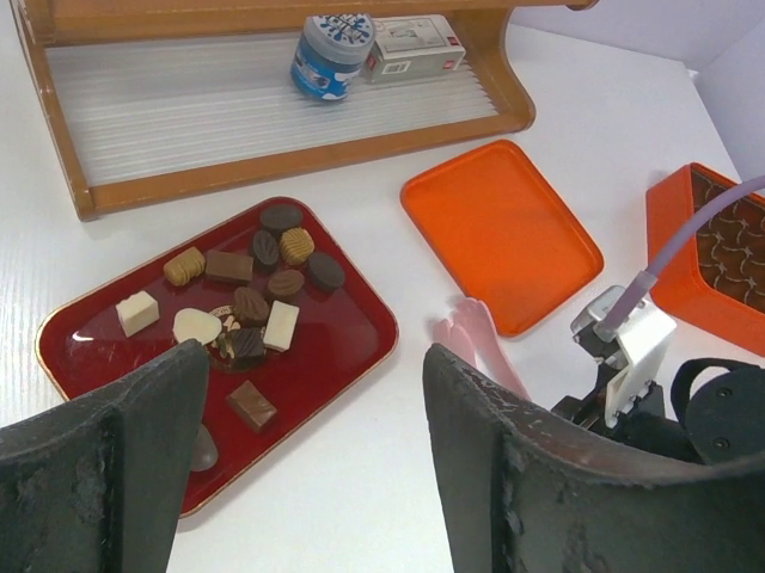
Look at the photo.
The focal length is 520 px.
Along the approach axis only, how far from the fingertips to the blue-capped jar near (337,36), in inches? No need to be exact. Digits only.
15
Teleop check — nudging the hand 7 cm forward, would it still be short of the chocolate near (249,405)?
yes
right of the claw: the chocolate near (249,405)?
no
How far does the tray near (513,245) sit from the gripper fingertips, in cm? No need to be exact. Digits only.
44
